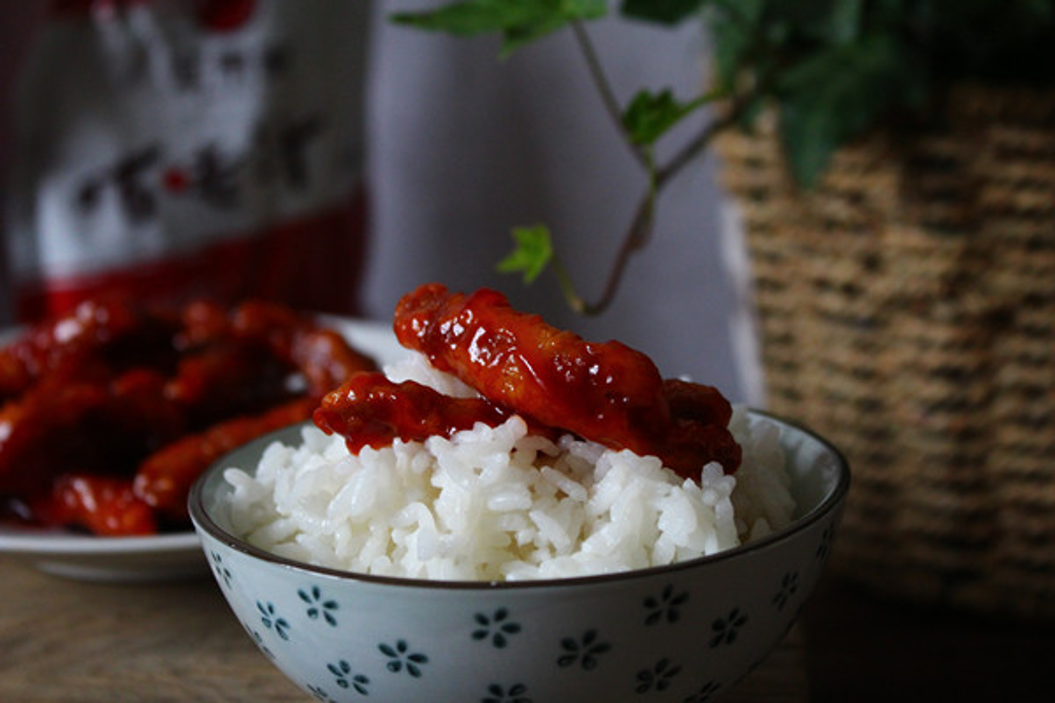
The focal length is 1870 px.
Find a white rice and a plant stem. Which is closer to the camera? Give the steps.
White rice: at (503, 503), depth ≈ 31.5 cm
Plant stem: at (649, 210), depth ≈ 47.0 cm
Depths: 31.5 < 47.0
Closer to the camera: white rice
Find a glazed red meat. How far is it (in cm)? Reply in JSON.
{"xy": [567, 378], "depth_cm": 31.7}
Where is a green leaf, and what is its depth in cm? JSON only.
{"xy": [656, 115], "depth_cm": 43.8}
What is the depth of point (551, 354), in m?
0.319
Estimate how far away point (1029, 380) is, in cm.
47.9
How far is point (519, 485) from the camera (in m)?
0.317
